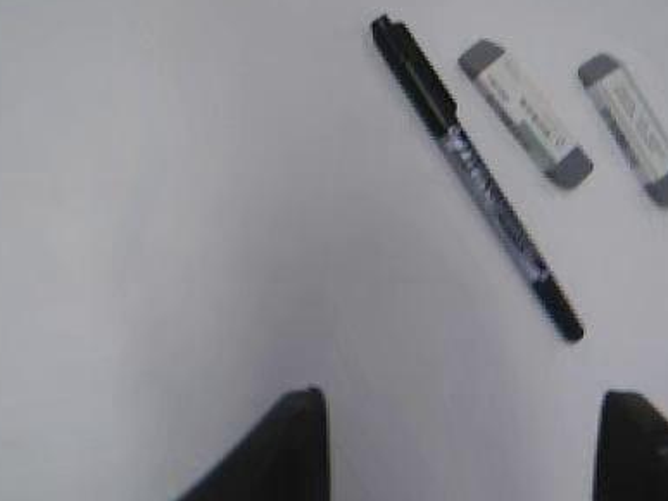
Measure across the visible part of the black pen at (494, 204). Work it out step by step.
Actual span ≈ 14.0 cm
Endpoints: (381, 18), (576, 340)
Apparent span = √((576 − 381)² + (340 − 18)²) = 376 px
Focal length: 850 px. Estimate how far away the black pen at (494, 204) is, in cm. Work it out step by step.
Distance = focal length × actual span ÷ apparent span = 850 × 14.0 ÷ 376 = 31.6 cm
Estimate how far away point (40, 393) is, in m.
0.27
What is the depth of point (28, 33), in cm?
28.2
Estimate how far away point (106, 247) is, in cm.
28.3
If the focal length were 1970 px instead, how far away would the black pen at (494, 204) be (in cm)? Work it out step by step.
Distance = focal length × actual span ÷ apparent span = 1970 × 14.0 ÷ 376 = 73.4 cm
